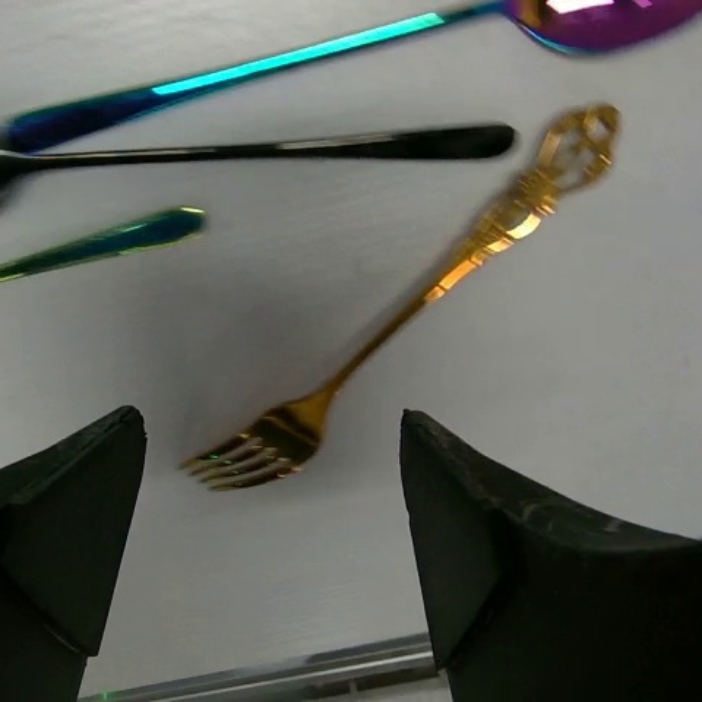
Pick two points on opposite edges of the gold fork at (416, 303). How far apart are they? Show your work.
Physical size ≈ 20.1 cm
Edge pixels: (215, 490), (619, 116)
Size in the image = √((619 − 215)² + (490 − 116)²) = 551 px
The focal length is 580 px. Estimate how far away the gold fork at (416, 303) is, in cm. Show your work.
Depth = focal length × physical size ÷ size in the image = 580 × 20.1 ÷ 551 = 21.2 cm
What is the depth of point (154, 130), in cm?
17.6
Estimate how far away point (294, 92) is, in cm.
17.4
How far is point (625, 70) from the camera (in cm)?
17.8
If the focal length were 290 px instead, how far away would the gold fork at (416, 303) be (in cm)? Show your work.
Depth = focal length × physical size ÷ size in the image = 290 × 20.1 ÷ 551 = 10.6 cm
